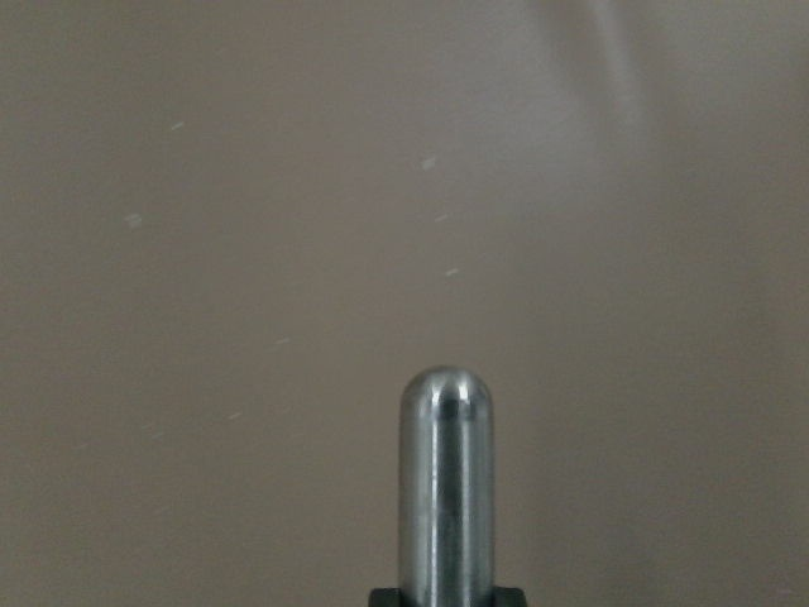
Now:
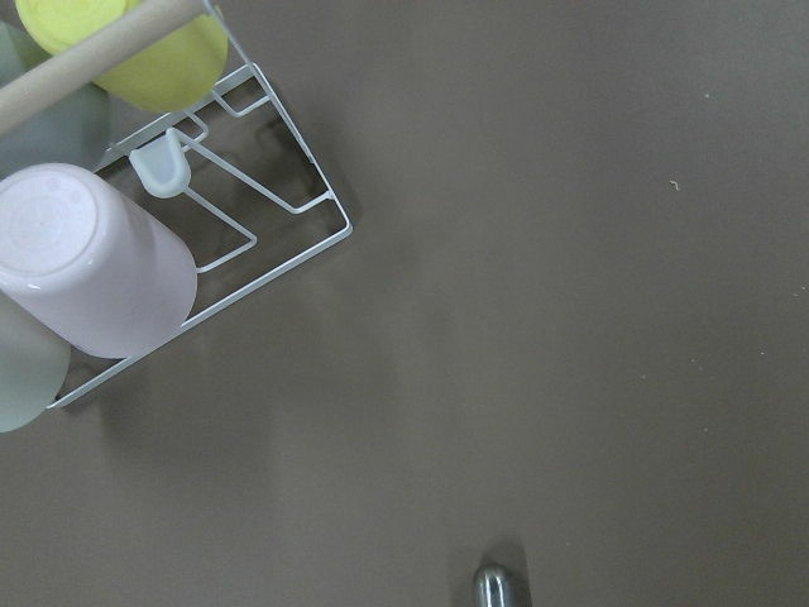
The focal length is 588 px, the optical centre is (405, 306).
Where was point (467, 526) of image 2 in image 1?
out of view
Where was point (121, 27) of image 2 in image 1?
out of view
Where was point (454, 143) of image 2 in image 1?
out of view
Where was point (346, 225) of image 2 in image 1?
out of view
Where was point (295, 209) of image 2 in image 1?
out of view
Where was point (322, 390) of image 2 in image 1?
out of view
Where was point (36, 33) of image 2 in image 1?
out of view
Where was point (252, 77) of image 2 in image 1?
out of view
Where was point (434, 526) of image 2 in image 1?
out of view
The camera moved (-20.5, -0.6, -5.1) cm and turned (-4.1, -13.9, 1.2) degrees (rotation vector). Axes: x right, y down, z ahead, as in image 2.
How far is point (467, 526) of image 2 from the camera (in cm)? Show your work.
In image 1: out of view, so can't triangulate
Depth by eye ≈ 36.2 cm
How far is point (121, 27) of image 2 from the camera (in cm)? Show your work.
In image 1: out of view, so can't triangulate
Depth by eye ≈ 22.2 cm
